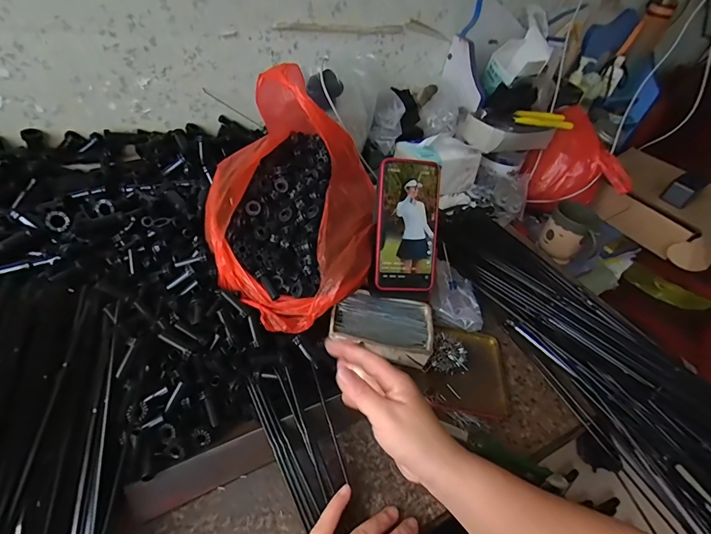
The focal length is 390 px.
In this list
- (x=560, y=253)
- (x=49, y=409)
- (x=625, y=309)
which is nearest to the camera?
(x=49, y=409)

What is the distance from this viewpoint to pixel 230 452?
0.364 metres

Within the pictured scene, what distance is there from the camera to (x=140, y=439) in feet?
1.106

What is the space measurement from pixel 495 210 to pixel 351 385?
0.588m

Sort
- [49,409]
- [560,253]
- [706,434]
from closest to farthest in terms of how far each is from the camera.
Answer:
1. [49,409]
2. [706,434]
3. [560,253]

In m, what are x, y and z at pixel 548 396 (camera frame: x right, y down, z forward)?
(0.246, 0.165, 0.492)

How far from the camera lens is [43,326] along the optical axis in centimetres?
36.0

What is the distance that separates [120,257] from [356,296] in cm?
28.9

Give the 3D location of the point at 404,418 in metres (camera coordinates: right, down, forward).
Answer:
(0.038, 0.118, 0.300)

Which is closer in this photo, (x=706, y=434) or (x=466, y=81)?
(x=706, y=434)

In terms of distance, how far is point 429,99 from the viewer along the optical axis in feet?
2.552

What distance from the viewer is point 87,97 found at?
1.862ft

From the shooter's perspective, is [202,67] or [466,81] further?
[466,81]

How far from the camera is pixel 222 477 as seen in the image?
0.359 metres

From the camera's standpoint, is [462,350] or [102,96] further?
[102,96]

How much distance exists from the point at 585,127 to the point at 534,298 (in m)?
0.528

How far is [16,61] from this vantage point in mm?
507

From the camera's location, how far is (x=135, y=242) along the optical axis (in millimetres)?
467

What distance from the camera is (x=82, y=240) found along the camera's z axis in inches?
18.12

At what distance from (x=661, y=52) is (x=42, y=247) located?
1.496 metres

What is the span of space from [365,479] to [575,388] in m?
0.302

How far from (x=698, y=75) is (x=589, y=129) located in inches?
26.26

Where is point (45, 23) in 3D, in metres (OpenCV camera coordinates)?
(-0.398, -0.312, 0.497)
